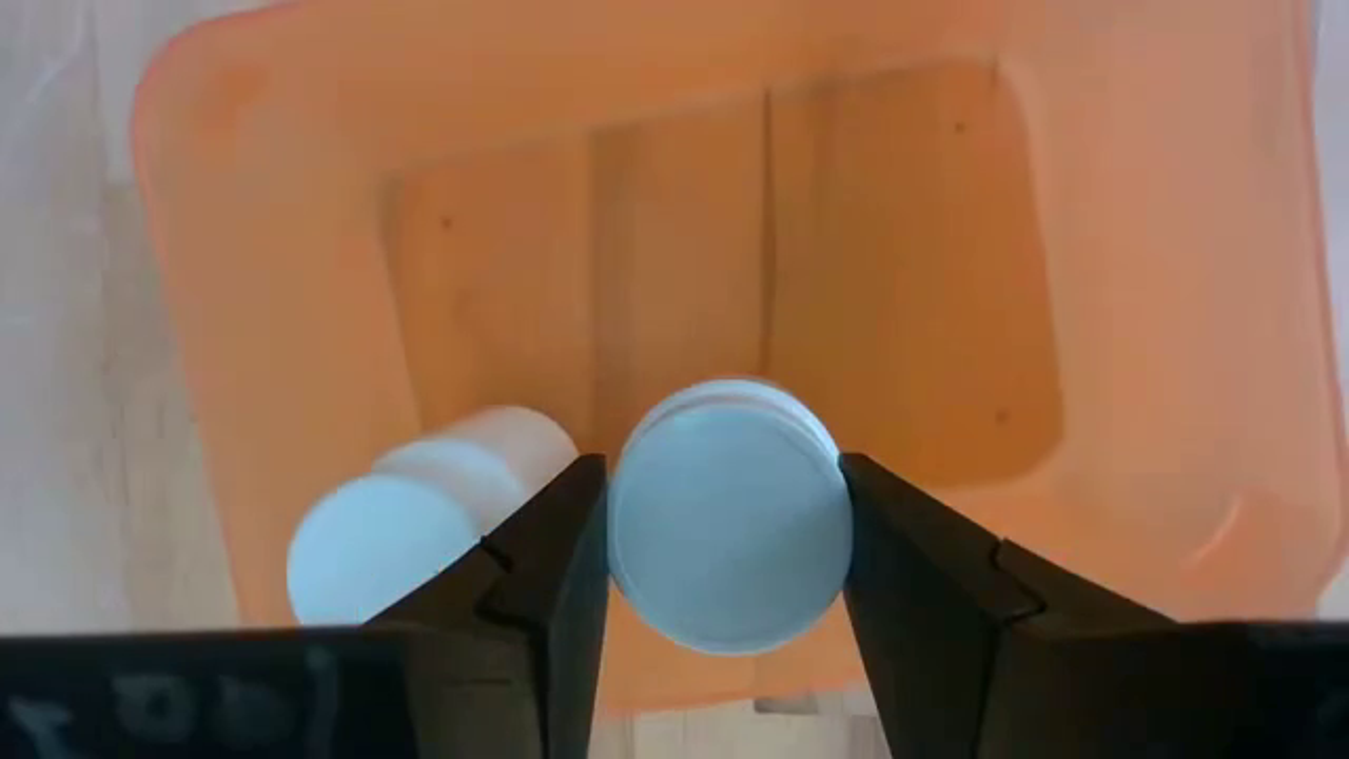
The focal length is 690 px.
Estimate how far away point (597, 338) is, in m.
0.178
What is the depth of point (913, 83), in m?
0.168
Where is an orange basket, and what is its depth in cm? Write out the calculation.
Location: (934, 209)
Edges: (174, 312), (1327, 305)
Apparent span = sqrt((1327 - 174)^2 + (312 - 305)^2) = 1153 px
True span: about 29.8 cm
Depth = focal length * true span / apparent span = 690 * 29.8 / 1153 = 17.8 cm
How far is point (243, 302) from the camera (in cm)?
18.2
